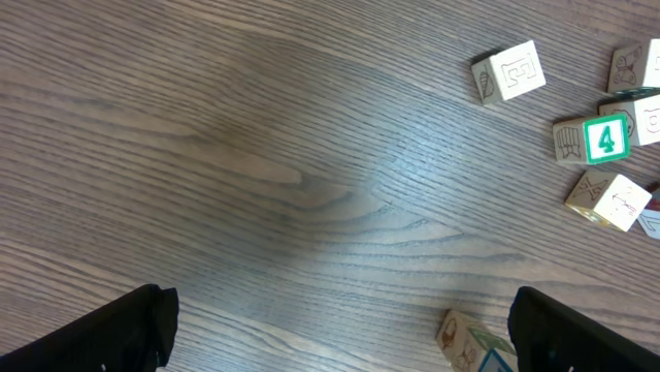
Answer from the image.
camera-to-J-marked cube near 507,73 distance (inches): 8.5
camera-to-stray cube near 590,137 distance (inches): 8.8
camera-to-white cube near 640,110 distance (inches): 8.7
